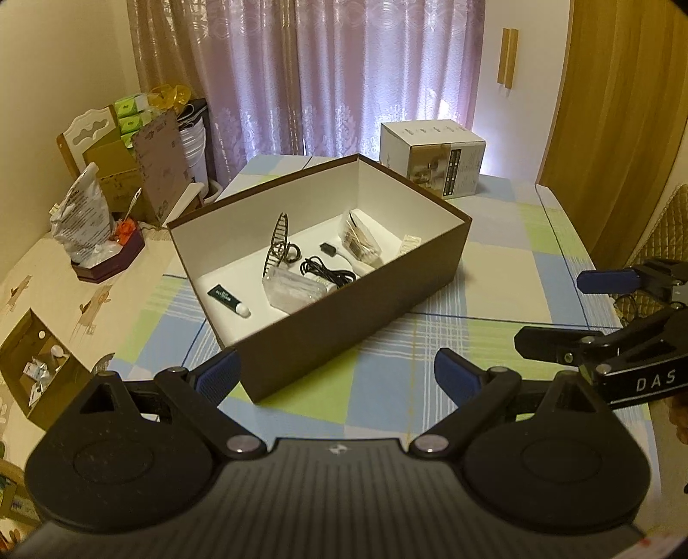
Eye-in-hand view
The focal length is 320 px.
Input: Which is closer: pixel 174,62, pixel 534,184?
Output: pixel 534,184
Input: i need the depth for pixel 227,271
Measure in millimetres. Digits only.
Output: 501
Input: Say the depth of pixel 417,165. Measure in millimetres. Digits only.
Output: 558
